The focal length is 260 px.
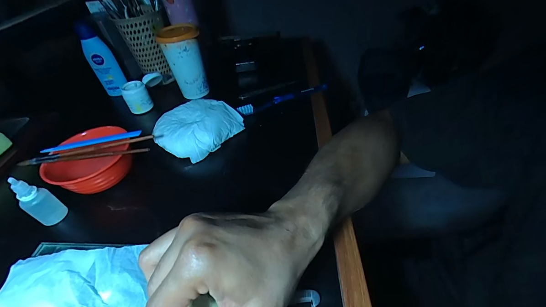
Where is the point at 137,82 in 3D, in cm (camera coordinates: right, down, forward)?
(-25.1, -13.1, 47.8)

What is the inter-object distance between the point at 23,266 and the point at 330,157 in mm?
347

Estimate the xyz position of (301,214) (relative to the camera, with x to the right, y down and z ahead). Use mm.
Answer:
(23, 50, 212)

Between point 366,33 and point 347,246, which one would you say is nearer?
point 347,246

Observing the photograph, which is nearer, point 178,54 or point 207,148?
point 207,148

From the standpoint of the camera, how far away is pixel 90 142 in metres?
0.361

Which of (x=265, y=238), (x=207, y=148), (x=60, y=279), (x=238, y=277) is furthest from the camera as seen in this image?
(x=207, y=148)

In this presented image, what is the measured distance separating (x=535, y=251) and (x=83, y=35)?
72.3cm

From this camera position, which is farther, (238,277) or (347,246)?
(347,246)

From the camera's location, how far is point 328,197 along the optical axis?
0.743 feet

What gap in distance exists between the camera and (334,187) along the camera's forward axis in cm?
23.7

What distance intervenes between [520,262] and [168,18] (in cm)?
68.0

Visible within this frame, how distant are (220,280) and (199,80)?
1.396ft

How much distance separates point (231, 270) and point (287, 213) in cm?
7.1

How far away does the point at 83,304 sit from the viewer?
0.782ft

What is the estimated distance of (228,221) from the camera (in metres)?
0.188

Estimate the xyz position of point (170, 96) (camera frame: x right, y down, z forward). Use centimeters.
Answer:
(-22.8, -12.8, 57.6)

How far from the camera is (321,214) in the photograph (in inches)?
8.55

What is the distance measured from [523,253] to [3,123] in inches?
31.92

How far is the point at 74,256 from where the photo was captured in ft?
0.916

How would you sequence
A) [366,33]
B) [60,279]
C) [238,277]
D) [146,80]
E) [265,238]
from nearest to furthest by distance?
[238,277] < [265,238] < [60,279] < [146,80] < [366,33]

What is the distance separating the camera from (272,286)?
0.171m

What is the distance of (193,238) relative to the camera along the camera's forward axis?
0.163 metres
